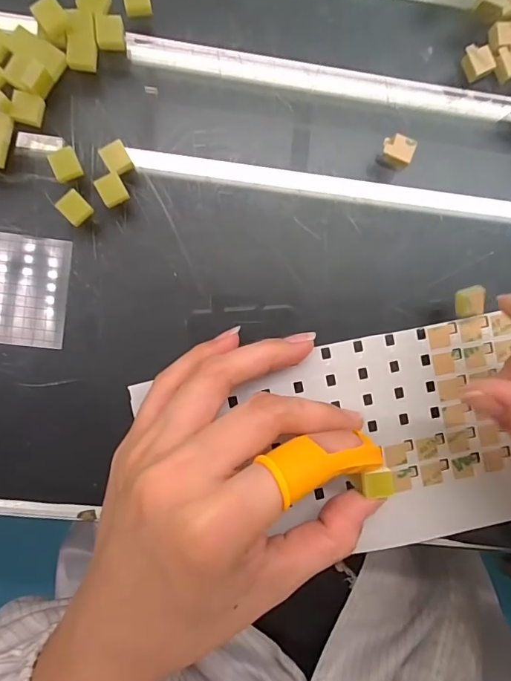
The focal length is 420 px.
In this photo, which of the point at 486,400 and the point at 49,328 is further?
the point at 49,328

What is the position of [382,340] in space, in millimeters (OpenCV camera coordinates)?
(55, 0, 186)

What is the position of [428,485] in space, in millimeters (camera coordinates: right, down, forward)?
(77, 65, 188)

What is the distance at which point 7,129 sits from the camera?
17.0 centimetres

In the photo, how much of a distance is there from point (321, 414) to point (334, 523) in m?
0.041

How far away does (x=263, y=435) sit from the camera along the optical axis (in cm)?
14.3

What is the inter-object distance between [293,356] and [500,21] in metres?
0.169

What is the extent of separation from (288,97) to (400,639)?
3.039 feet

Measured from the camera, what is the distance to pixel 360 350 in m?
0.185

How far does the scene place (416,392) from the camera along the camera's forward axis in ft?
0.617

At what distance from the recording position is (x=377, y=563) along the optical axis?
0.298 meters

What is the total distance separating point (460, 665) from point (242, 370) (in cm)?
28.5

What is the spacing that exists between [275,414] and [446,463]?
0.094 metres

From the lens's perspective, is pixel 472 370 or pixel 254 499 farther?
pixel 472 370

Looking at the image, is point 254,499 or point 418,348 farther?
point 418,348

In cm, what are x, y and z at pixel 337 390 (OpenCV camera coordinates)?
(3.6, 2.2, 18.4)

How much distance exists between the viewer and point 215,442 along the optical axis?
0.458ft

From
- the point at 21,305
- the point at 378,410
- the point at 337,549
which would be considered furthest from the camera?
the point at 21,305

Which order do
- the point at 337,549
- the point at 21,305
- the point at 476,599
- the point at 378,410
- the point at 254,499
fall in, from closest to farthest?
the point at 254,499 → the point at 337,549 → the point at 378,410 → the point at 476,599 → the point at 21,305

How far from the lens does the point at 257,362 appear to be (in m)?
0.162

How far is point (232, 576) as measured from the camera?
5.12 inches

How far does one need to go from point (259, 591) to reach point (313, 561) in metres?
0.022

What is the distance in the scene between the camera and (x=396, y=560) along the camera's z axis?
12.16 inches
